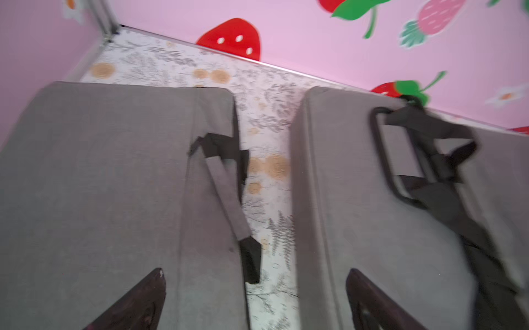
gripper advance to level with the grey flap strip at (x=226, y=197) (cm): 12.7
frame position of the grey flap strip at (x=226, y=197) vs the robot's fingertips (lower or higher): higher
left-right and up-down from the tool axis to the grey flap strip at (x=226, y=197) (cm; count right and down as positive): [-4.4, 4.8]
